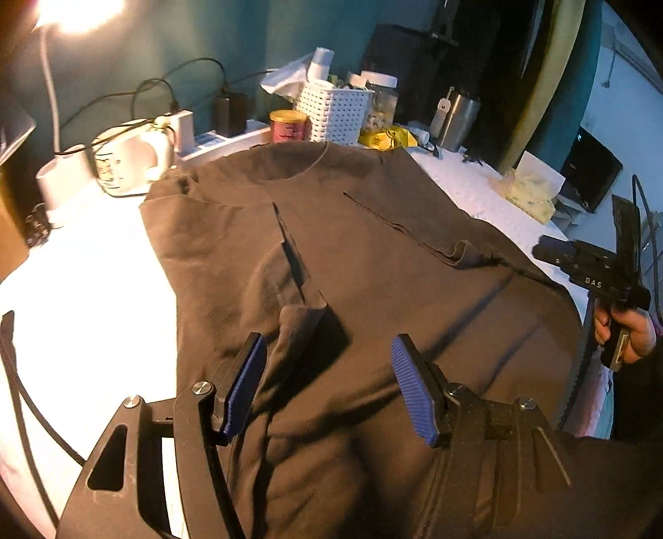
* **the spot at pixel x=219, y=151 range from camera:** 0.31 meters
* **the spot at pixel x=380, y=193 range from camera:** 0.31 meters
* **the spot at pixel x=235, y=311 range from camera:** 0.18 meters
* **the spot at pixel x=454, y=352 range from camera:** 0.20 meters
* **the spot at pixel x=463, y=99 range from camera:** 0.41 meters
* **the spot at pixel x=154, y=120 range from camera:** 0.23 meters
